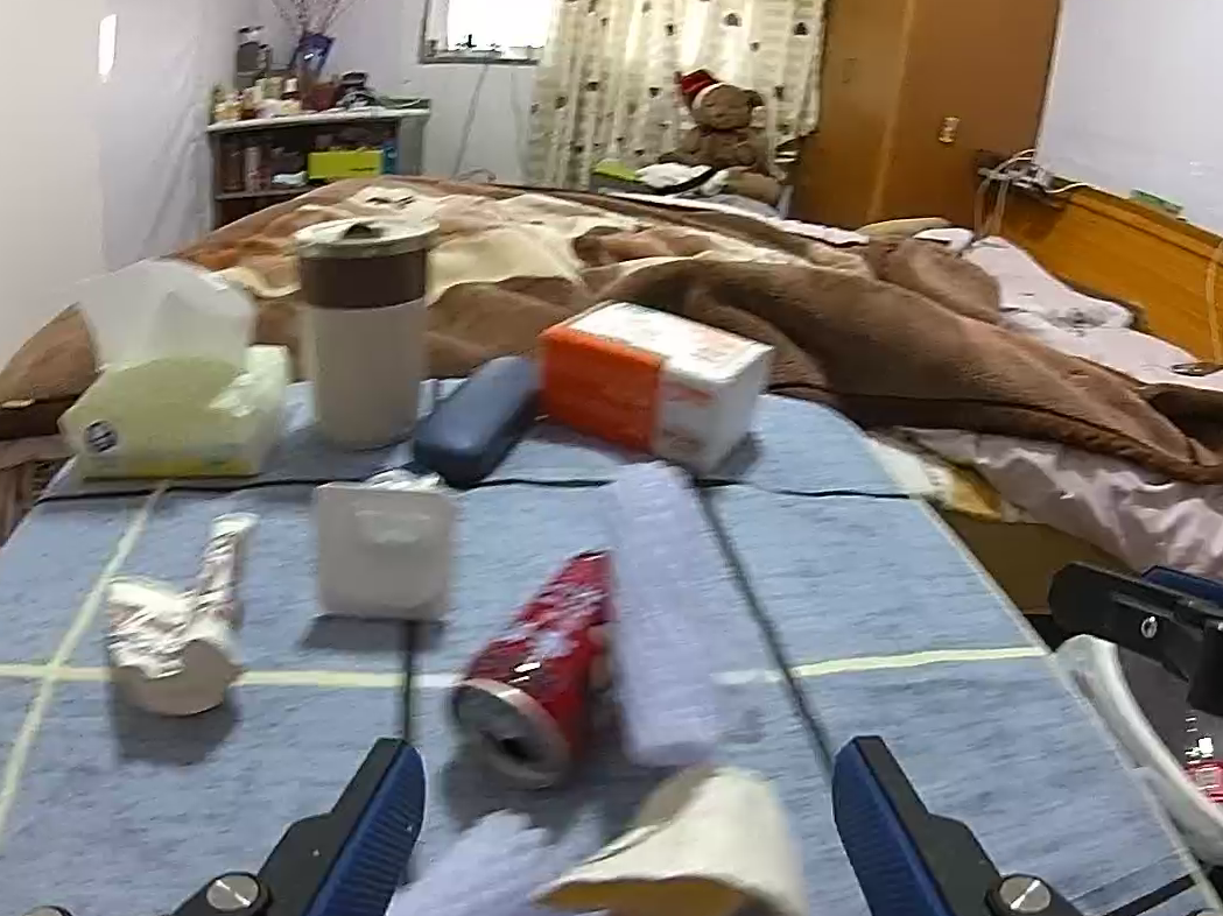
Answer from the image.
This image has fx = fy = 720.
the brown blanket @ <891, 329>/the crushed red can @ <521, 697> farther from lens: The brown blanket.
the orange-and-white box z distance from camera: 17 inches.
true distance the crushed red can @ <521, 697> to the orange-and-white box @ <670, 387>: 10 inches.
